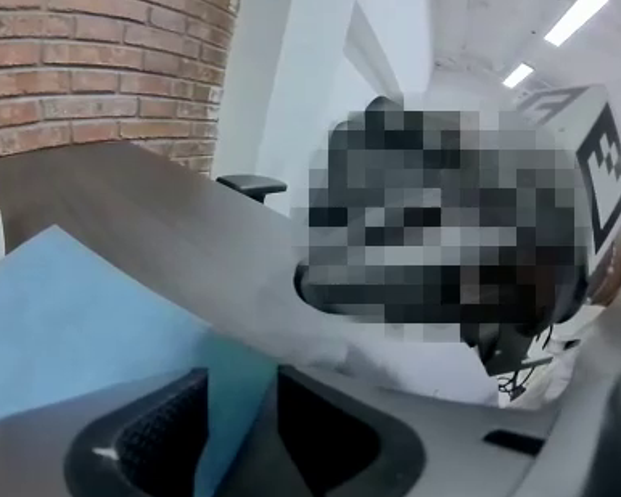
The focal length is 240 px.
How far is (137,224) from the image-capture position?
0.721 ft

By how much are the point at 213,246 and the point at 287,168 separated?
0.755 metres

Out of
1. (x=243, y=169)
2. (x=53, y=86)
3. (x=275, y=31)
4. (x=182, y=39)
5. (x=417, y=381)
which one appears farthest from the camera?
(x=243, y=169)

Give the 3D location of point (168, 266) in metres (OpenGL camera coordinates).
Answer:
(-0.125, -0.016, -0.190)

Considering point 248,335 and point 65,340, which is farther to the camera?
point 248,335

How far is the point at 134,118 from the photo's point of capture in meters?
0.472

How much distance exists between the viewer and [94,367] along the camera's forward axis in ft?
0.286

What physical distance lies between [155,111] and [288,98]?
0.419 m

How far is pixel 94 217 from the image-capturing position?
197 millimetres

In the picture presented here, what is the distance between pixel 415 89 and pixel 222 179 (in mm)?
2642

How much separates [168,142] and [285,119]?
391 millimetres

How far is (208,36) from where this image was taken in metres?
0.539

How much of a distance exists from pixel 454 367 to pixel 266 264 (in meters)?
0.217

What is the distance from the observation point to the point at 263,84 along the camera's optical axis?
64.7 cm

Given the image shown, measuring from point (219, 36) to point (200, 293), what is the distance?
0.813m

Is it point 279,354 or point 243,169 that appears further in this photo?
point 243,169

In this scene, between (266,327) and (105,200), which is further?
(105,200)

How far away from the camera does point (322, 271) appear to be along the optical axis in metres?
0.117

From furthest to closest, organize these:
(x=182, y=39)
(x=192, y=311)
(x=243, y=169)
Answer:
(x=243, y=169), (x=182, y=39), (x=192, y=311)

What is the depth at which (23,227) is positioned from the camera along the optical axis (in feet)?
0.452

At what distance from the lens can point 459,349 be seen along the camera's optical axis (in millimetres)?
250

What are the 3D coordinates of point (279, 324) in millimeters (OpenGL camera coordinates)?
(-24, -61, -190)

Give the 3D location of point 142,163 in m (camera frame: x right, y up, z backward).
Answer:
(-0.311, 0.170, -0.374)
